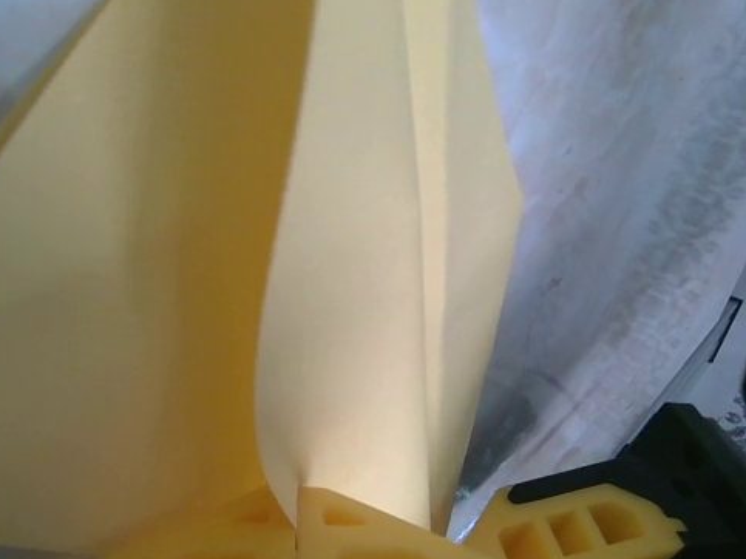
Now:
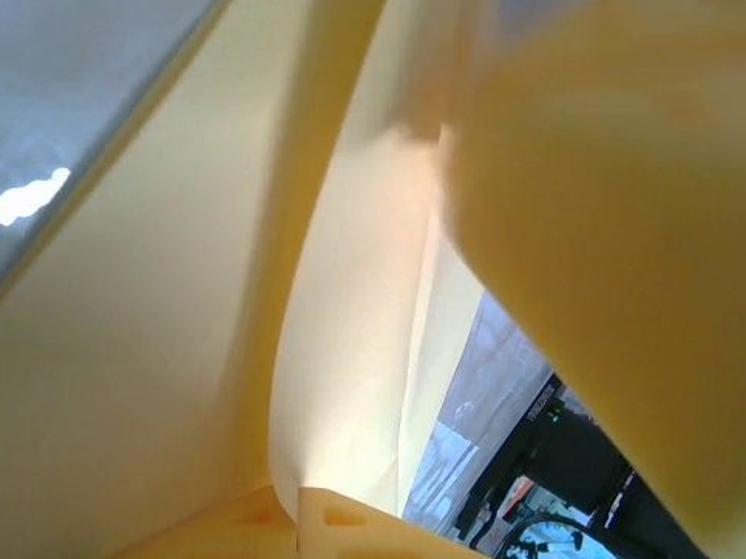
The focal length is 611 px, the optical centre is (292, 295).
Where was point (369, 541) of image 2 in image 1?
on the gripper
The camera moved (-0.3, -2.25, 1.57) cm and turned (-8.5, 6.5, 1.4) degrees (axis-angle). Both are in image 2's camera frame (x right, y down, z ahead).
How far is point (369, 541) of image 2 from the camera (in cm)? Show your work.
In image 1: it moves with the camera, so can't triangulate
Depth ≈ 7.2 cm
